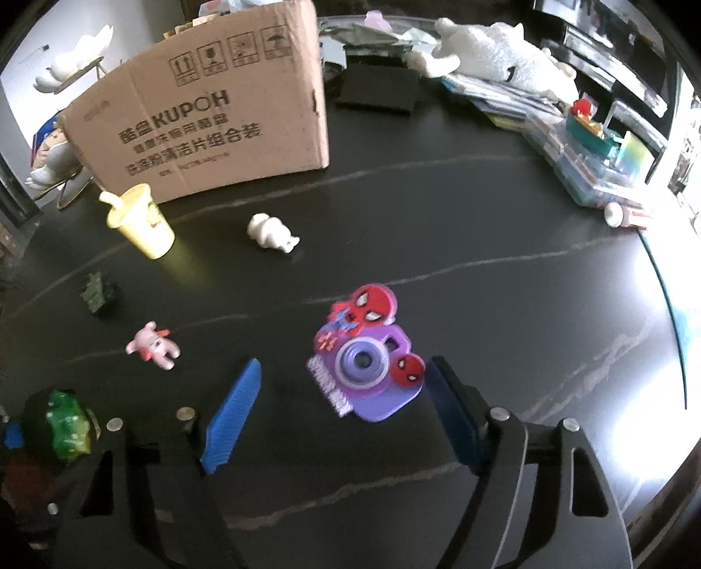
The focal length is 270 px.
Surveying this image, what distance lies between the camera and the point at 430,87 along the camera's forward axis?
1.049 feet

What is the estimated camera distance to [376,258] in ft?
0.564

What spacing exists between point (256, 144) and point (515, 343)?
0.760 feet

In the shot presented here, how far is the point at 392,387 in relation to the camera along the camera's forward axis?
116 mm

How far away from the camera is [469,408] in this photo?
0.237 ft

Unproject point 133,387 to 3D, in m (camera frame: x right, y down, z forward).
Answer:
(-0.147, 0.071, 0.135)

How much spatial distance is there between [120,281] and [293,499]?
0.220 meters

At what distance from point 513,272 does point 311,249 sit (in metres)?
0.142

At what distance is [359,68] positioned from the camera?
0.879 ft

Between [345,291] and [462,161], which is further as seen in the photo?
[462,161]

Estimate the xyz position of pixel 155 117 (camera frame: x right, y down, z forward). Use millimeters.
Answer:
(-142, -127, 135)

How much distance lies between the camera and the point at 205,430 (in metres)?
0.063

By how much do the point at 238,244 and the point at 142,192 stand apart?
0.088m

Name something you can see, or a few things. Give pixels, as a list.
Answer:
- white plush [495, 53]

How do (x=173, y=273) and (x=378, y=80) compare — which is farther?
(x=378, y=80)

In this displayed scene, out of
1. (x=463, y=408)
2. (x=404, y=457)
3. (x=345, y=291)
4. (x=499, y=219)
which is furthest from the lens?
(x=499, y=219)

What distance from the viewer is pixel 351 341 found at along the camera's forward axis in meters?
0.122

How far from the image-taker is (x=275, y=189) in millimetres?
210
